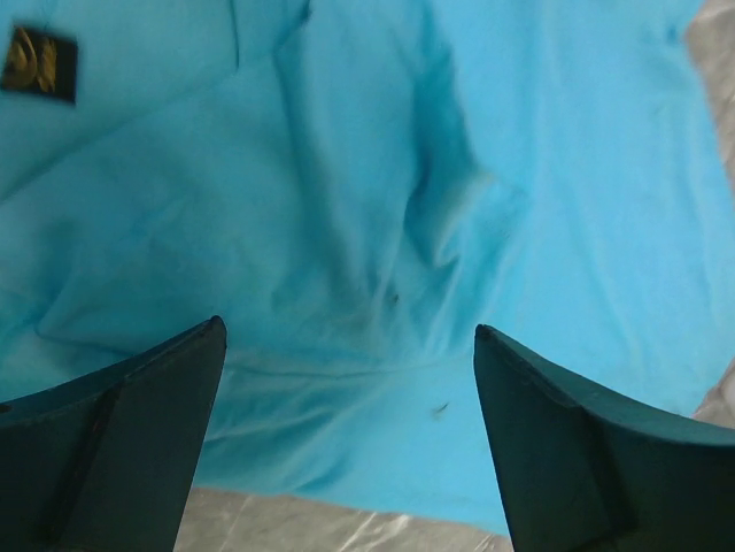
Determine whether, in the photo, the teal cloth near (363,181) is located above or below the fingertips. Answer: Above.
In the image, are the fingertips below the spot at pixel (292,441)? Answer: No.
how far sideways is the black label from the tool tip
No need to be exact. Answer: Left 8 centimetres.
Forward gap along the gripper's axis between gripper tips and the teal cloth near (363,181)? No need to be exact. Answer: 6 centimetres.
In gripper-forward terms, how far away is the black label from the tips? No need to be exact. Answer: 4 centimetres.
